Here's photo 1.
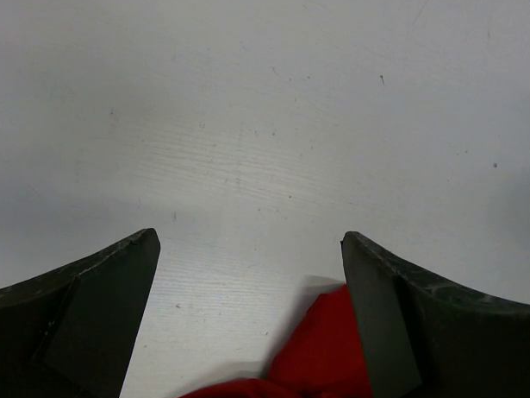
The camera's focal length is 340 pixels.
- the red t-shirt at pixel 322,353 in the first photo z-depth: 33 cm
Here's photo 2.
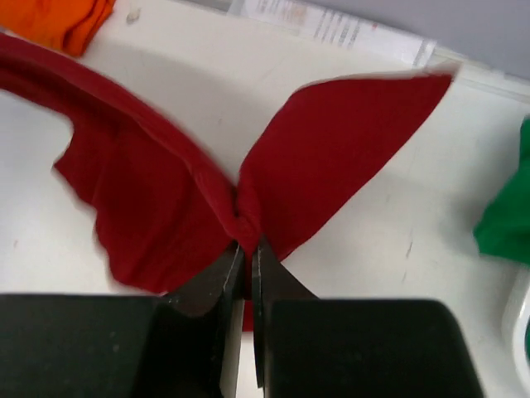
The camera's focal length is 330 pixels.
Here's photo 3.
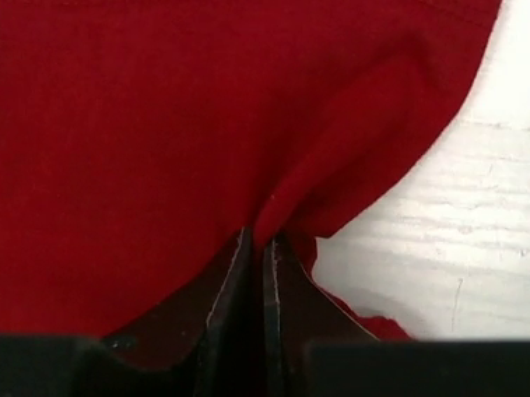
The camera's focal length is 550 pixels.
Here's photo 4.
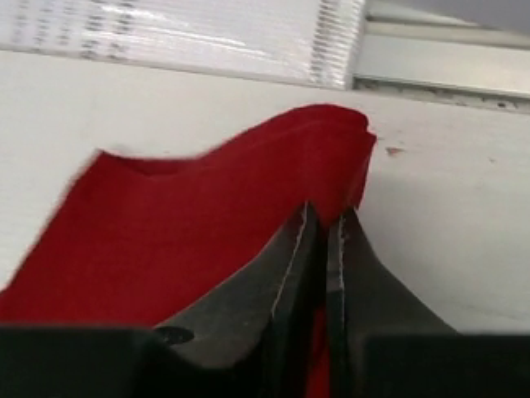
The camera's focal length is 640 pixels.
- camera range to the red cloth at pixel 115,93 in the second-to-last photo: 15 cm
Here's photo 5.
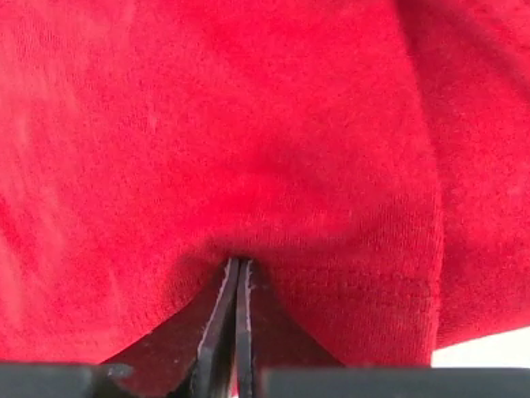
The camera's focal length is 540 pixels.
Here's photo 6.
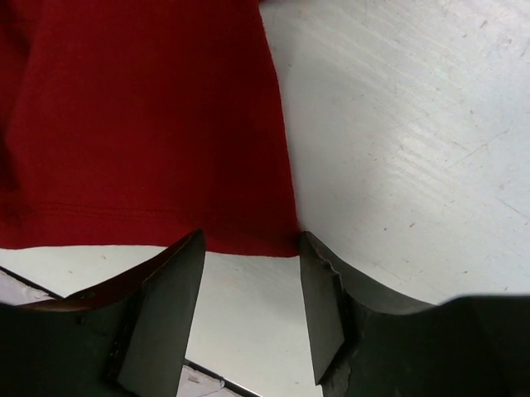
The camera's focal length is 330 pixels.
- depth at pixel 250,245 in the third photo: 13 cm
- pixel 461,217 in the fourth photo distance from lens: 23 cm
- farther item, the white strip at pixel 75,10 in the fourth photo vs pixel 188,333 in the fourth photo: The white strip at pixel 75,10 in the fourth photo
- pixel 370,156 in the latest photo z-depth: 12 cm
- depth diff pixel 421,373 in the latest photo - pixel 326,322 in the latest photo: -4 cm
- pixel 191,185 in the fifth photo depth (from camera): 14 cm
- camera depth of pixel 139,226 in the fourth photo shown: 26 cm
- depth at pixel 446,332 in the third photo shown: 15 cm
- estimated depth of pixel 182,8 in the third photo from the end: 29 cm
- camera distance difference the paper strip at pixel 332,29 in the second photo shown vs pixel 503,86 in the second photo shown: 7 cm
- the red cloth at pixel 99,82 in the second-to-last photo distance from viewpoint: 14 cm
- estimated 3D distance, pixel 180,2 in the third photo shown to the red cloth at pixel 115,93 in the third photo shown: 3 cm
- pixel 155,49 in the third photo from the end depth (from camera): 29 cm
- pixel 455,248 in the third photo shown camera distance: 15 cm
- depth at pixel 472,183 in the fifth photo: 12 cm
